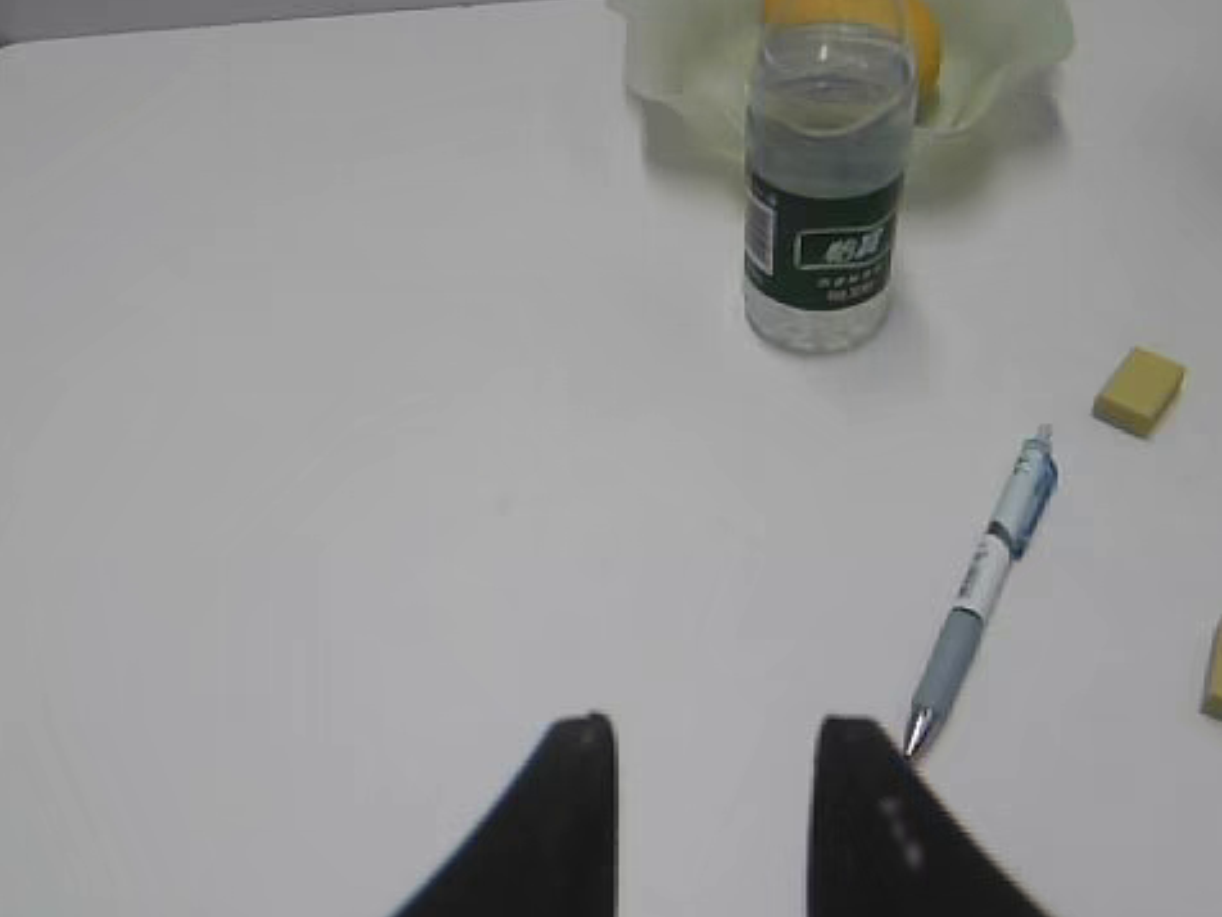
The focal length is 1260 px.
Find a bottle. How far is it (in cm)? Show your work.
Position in the image: (833, 80)
Endpoints: (748, 123), (912, 127)
Size in the image = sqrt((912 - 748)**2 + (127 - 123)**2) = 164 px
Real size ~ 5.7 cm
Depth = focal length * real size / size in the image = 1260 * 5.7 / 164 = 43.8 cm
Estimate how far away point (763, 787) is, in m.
0.379
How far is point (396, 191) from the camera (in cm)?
58.3
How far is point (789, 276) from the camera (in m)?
0.474
